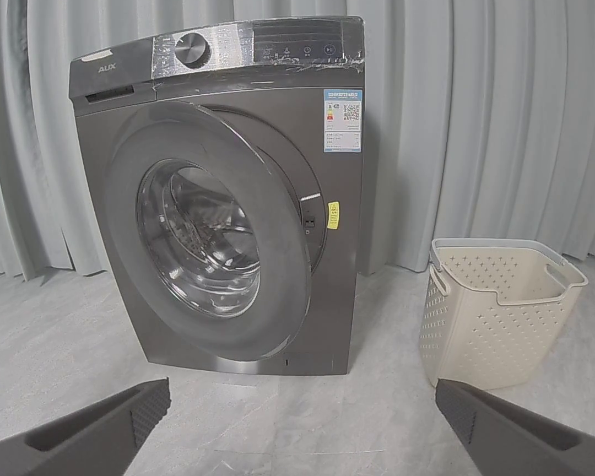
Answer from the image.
Q1. depth of the surface at x=271, y=50
A1. 42.4 cm

Q2. Is the surface at x=138, y=246 more than 100 cm from where the picture was taken?
A2. no

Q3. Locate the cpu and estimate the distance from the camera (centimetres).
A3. I can't see the cpu here.

Q4. How far is the basket from where the picture was taken?
A4. 52.9 cm

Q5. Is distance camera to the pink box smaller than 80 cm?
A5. I can't spot any pink box.

